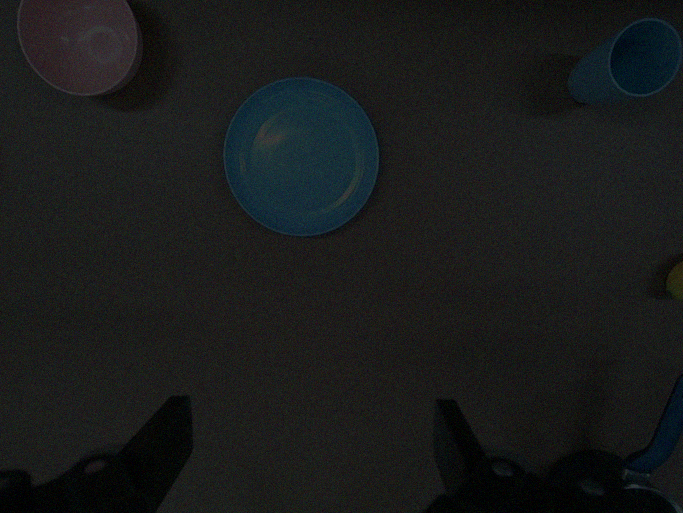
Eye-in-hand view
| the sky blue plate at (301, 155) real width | 20.2 cm. |
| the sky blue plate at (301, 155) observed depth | 54.3 cm. |
